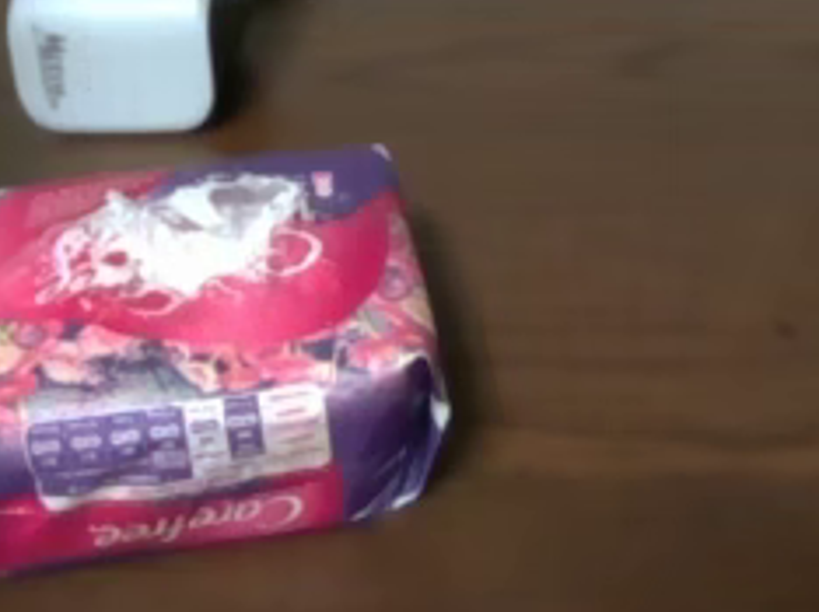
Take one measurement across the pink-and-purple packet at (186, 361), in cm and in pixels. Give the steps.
Real span: about 11.0 cm
Edges: (159, 174), (212, 541)
Span in the image = sqrt((212 - 159)^2 + (541 - 174)^2) = 371 px
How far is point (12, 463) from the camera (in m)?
0.275
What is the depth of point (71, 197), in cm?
34.5
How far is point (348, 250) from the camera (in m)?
0.319
